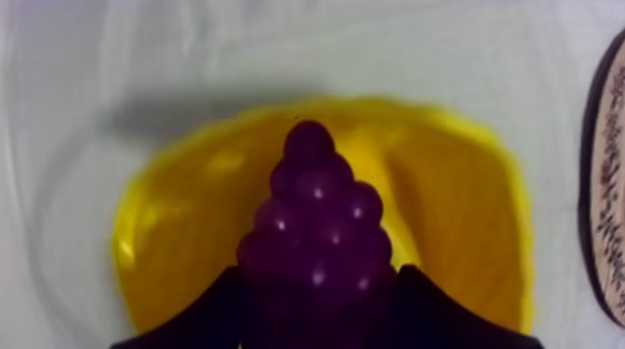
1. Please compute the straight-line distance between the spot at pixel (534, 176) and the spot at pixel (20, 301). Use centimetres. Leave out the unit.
51.8
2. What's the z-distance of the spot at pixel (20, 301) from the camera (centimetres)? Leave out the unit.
28.8
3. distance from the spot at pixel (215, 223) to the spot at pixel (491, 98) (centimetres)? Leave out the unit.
20.8
